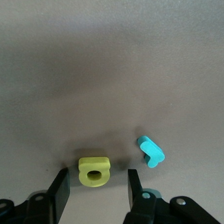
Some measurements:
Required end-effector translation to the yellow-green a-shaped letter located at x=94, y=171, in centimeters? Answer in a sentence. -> Move 0.3 centimeters left, 1.1 centimeters up and 0.9 centimeters back.
